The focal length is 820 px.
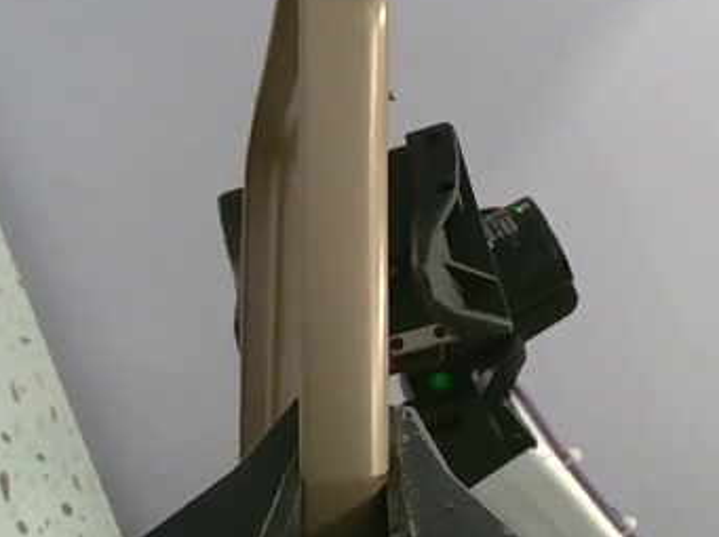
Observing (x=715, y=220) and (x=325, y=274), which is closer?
(x=325, y=274)

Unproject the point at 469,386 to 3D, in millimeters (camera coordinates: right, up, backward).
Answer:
(63, -67, -465)

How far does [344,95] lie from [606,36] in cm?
82.1

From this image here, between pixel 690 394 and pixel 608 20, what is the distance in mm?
420

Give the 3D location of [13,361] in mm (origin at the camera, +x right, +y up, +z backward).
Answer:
(-312, -84, -755)

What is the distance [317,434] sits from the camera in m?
0.105

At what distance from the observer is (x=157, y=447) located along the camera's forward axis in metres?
0.891

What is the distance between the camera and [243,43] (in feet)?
2.829

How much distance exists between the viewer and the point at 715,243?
0.879 metres

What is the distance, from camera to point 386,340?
11.0 centimetres

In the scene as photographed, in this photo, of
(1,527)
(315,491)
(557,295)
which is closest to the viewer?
(315,491)

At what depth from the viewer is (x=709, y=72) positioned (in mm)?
860

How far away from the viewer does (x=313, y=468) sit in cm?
10.4

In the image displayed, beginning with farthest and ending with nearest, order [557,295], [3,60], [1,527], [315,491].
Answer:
[3,60]
[1,527]
[557,295]
[315,491]

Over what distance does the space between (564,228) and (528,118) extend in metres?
0.123

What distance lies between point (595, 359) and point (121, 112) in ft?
1.866

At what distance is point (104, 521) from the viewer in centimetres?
83.2

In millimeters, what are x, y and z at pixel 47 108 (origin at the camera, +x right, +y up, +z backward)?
(-320, 164, -859)

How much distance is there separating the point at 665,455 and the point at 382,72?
89.3cm

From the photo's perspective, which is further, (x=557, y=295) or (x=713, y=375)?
(x=713, y=375)

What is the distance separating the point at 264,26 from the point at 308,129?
0.791 m

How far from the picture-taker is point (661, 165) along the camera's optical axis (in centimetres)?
87.0

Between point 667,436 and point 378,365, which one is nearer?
point 378,365
